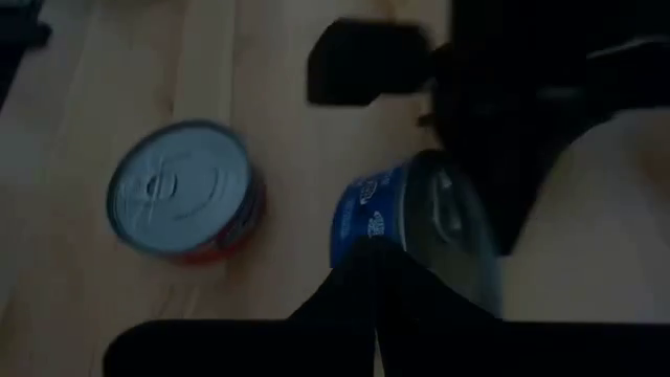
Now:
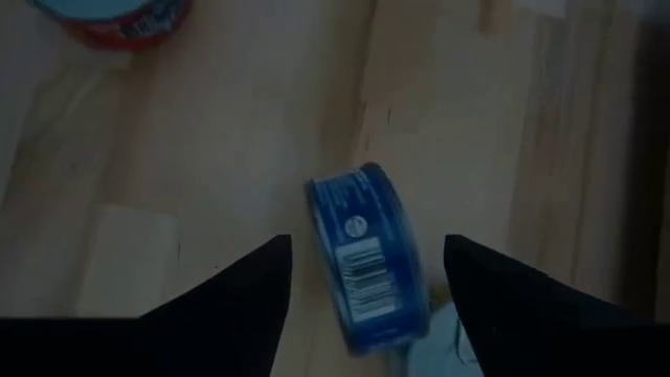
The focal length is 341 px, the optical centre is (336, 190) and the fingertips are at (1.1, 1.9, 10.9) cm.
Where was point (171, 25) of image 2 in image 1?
[254, 222]
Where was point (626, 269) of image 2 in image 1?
out of view
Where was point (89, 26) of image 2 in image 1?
[192, 251]
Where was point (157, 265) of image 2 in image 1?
out of view
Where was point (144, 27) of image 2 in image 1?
[235, 233]
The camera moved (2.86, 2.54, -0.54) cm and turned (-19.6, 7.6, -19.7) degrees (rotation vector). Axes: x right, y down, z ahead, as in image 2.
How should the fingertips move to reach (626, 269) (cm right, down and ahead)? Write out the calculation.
Same point in image 1: out of view, so can't triangulate
Estimated depth ≈ 22.7 cm
Right of the camera ≈ 19.6 cm
Down from the camera ≈ 5.4 cm
Offset = (right, down, depth) - fingertips = (19.6, 5.4, 22.7) - (1.1, 1.9, 10.9) = (18.5, 3.5, 11.8) cm
Between the fingers? no
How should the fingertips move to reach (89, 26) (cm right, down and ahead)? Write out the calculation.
Same point in image 1: (192, 251)
Lens distortion: small
Corrected for the turn = (192, 251) rotated by (19.6, -7.6, 19.7) degrees = (139, 70)
Disparity in x = 139 - 89 = 50 px
Pixels from centre = 139 - 336 = -197 px
Depth = (focal length × move right - pixels from centre × move ahead) / disparity = (341 × 2.86 - (-197) × (-0.54)) / 50 = (975.26 - 106.38) / 50 = 868.88 / 50 = 17.4 cm
Right of the camera ≈ -12.8 cm
Down from the camera ≈ -8.5 cm
Offset = (right, down, depth) - fingertips = (-12.8, -8.5, 17.4) - (1.1, 1.9, 10.9) = (-13.9, -10.4, 6.5) cm
Between the fingers? no
